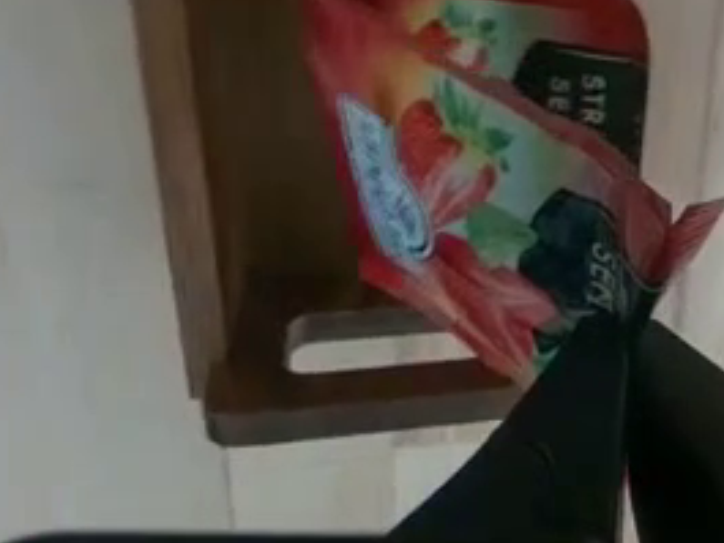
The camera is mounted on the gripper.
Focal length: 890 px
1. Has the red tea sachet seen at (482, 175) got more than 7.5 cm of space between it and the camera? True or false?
true
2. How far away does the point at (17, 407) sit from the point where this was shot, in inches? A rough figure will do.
around 9 in
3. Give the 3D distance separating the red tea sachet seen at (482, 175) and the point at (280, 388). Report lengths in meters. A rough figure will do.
around 0.07 m
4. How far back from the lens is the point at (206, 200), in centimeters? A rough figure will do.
around 16 cm
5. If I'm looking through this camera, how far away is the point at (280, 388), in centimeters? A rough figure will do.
around 17 cm
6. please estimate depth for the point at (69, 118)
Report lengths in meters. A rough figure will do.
around 0.20 m
